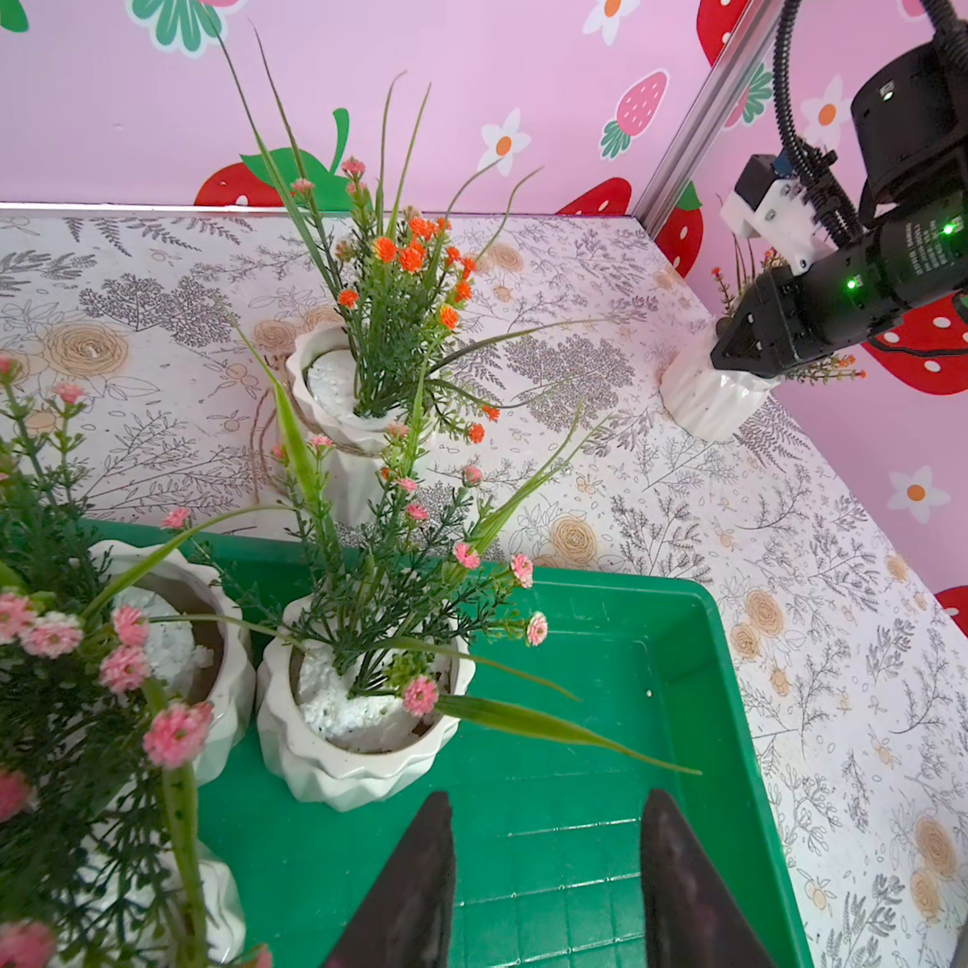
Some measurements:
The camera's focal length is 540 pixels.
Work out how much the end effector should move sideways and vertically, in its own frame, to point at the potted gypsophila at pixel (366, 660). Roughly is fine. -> 8 cm to the left; 7 cm down
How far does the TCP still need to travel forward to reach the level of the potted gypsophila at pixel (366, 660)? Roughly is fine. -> About 11 cm
